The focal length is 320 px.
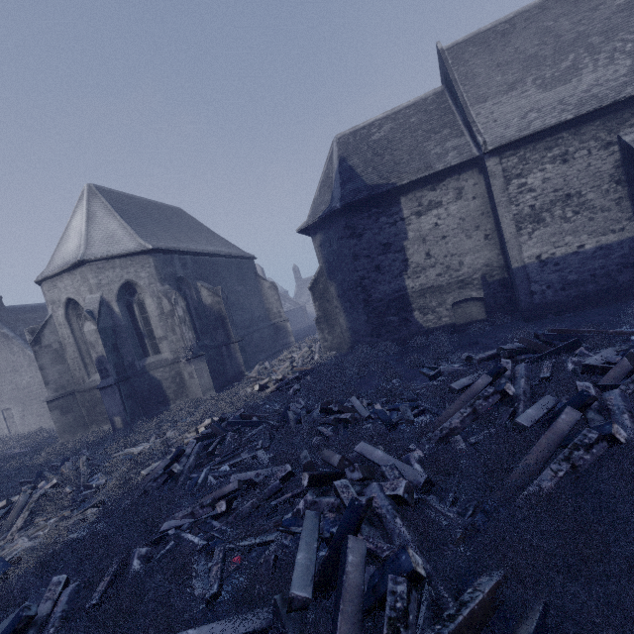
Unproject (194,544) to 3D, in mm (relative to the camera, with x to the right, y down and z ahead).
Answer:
(-1869, 3474, 4844)

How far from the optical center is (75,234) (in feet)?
48.4

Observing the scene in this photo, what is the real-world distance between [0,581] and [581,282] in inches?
693

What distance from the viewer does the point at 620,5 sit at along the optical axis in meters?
12.4

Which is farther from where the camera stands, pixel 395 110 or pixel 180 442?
pixel 395 110

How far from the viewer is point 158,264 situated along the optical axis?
49.8 ft

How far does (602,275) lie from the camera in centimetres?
1186

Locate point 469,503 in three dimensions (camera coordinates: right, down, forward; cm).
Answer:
(197, 243, 412)

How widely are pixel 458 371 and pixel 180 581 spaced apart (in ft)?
23.0

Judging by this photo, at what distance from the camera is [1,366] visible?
69.4ft

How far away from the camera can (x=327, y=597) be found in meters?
3.25

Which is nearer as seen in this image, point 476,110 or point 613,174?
point 613,174

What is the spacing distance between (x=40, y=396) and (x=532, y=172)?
2900 cm

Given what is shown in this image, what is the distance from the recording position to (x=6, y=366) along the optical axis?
20953 millimetres

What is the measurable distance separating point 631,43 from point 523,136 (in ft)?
17.0

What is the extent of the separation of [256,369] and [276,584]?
13.7m

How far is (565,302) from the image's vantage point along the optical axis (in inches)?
485

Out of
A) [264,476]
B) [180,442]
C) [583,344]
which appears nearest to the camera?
[264,476]

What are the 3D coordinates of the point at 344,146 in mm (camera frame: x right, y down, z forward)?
(1462, -9172, 17016)

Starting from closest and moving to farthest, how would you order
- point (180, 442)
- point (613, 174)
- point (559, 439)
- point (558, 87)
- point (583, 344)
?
point (559, 439), point (583, 344), point (180, 442), point (613, 174), point (558, 87)

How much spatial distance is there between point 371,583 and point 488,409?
157 inches

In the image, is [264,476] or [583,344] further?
[583,344]

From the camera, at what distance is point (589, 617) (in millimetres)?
2449
